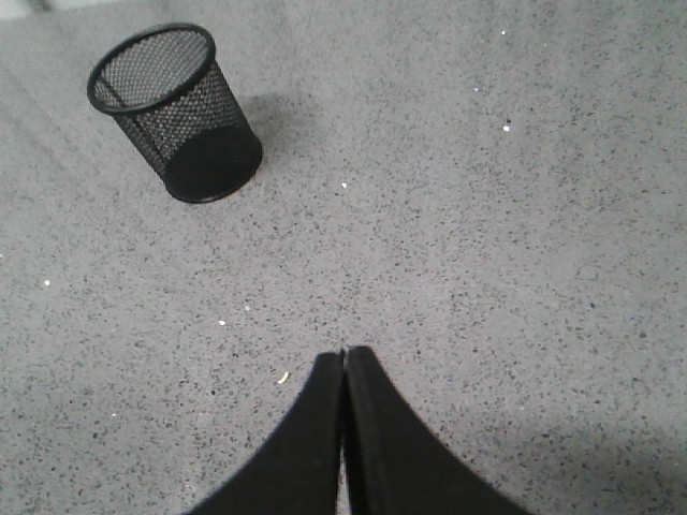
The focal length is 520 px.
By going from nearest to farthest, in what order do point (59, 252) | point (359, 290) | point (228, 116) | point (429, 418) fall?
1. point (429, 418)
2. point (359, 290)
3. point (228, 116)
4. point (59, 252)

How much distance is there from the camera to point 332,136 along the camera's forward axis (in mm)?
408

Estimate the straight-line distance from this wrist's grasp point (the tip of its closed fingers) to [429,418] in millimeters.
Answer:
168

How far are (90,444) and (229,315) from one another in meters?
0.104

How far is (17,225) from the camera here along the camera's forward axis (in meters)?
0.429

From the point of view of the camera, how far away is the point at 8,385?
0.340 m

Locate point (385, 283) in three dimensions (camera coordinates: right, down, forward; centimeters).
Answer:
(2.3, 2.3, 32.1)

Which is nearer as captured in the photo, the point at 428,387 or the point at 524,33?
the point at 428,387

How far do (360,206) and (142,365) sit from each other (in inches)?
6.78

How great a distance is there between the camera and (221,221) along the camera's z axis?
38.2 cm

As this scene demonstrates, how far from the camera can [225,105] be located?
368 mm

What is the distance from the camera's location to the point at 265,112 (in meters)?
0.443

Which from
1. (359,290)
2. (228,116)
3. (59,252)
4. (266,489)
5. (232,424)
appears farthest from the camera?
(59,252)

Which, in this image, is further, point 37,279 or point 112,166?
point 112,166

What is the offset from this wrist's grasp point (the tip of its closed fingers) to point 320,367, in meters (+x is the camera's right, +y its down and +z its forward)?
(-0.006, -0.008, -0.014)

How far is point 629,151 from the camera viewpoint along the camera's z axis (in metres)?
0.336

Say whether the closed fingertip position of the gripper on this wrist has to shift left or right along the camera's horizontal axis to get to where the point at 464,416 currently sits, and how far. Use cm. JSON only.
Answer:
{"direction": "right", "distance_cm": 5.8}

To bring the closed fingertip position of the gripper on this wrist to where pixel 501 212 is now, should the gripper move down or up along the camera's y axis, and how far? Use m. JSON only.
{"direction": "up", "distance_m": 0.053}

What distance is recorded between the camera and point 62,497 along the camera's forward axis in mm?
289

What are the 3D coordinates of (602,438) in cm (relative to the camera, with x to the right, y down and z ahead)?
(11.9, 9.0, 24.8)

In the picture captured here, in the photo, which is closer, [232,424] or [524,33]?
[232,424]

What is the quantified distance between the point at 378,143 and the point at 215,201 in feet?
0.426

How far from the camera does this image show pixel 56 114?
0.514 meters

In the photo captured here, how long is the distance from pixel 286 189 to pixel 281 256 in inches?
2.38

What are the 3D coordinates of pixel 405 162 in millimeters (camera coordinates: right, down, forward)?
(41, -60, 375)

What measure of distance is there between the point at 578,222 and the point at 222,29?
40.1cm

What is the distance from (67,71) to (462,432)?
0.534 m
